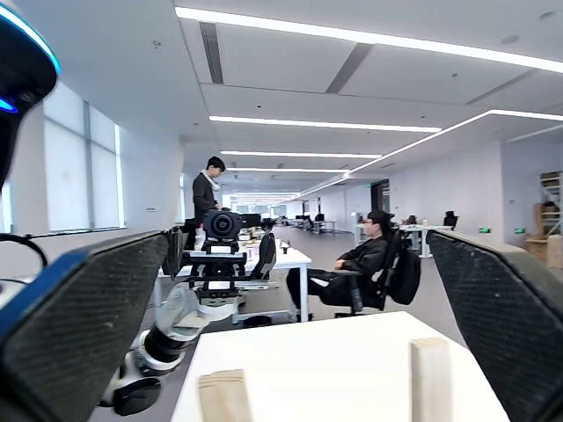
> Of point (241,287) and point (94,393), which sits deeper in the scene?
Point (241,287).
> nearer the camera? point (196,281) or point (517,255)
Point (517,255).
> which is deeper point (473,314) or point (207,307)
Point (207,307).
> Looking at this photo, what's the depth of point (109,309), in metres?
0.067 m.
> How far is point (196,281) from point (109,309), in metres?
0.224 m.
